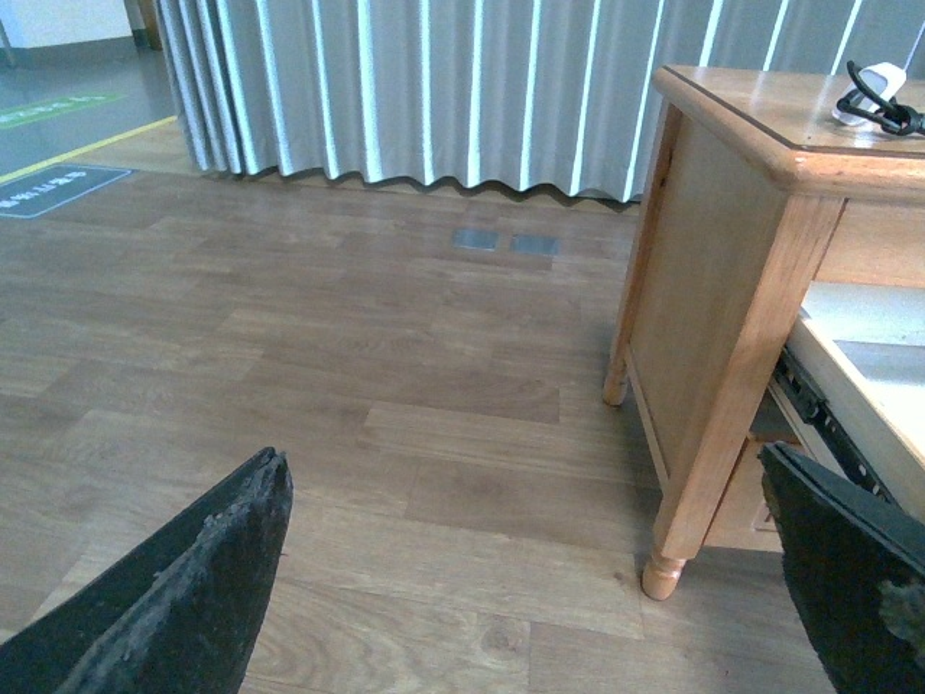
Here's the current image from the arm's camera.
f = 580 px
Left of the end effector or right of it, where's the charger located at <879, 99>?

Right

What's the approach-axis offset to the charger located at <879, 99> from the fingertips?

About 344 mm

